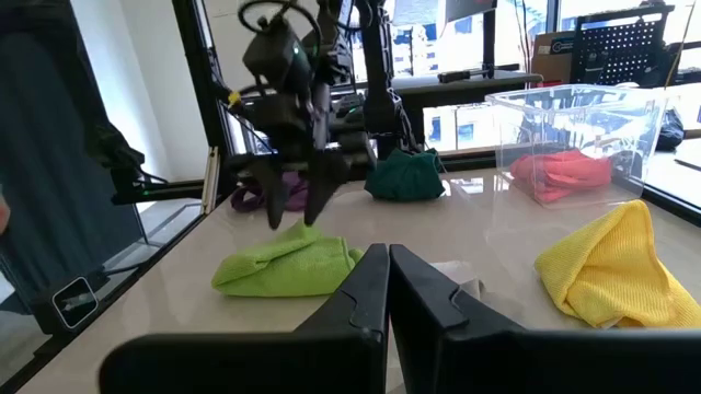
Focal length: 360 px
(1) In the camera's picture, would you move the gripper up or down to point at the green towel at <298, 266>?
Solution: down
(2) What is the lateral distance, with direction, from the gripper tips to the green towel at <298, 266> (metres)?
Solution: left by 0.076 m
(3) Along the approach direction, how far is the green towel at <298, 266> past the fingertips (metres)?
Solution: approximately 0.242 m
